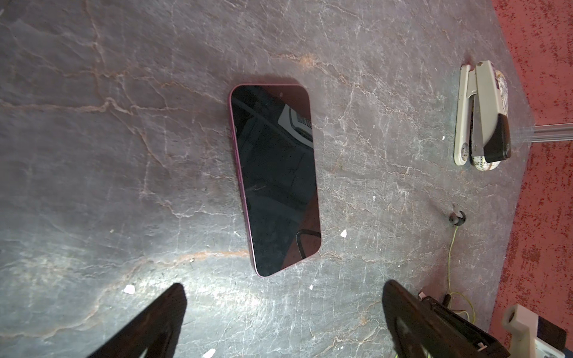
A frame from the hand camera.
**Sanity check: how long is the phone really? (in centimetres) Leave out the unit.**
14.4

